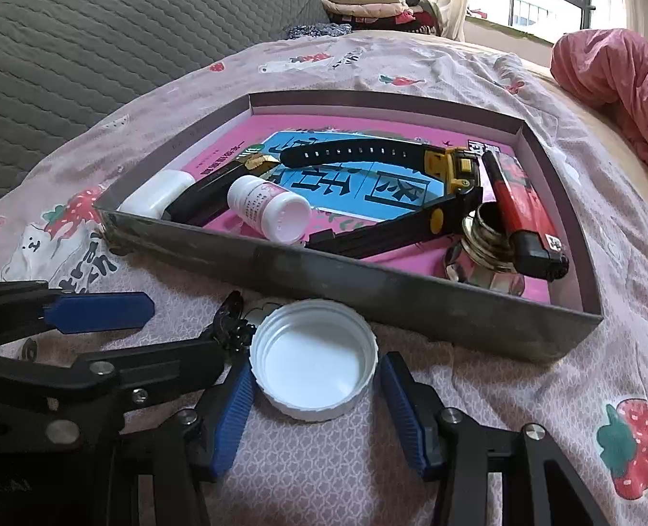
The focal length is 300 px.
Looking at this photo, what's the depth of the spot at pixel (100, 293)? Approximately 0.112 meters.
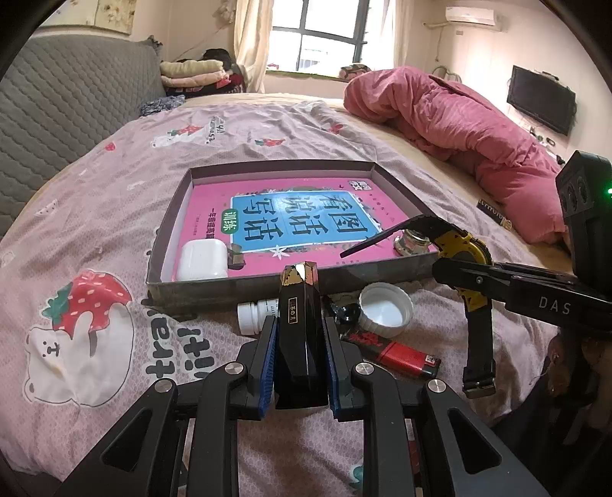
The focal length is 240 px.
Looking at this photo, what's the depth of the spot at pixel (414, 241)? Approximately 0.221 meters.
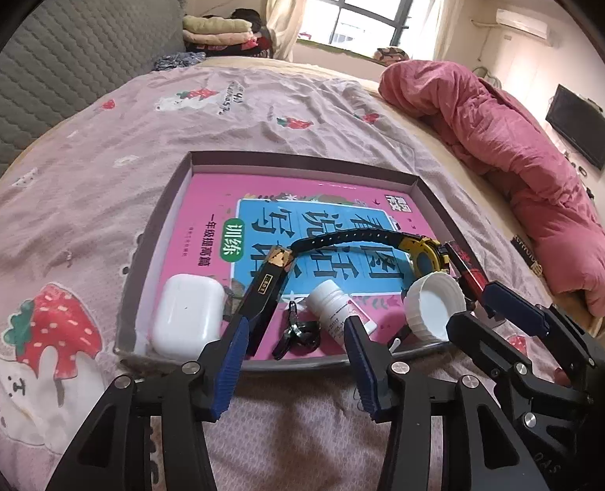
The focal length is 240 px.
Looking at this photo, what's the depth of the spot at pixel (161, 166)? Approximately 0.258 meters.
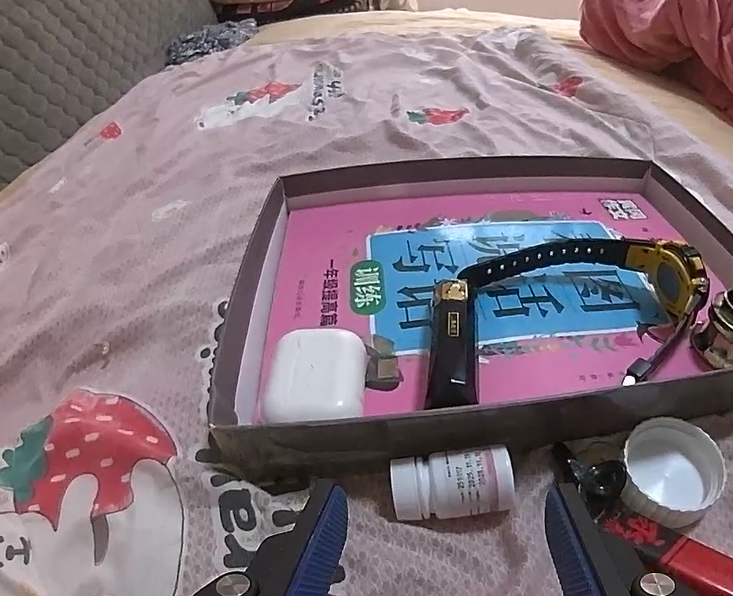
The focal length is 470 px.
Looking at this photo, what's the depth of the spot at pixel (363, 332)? Approximately 0.243 meters.
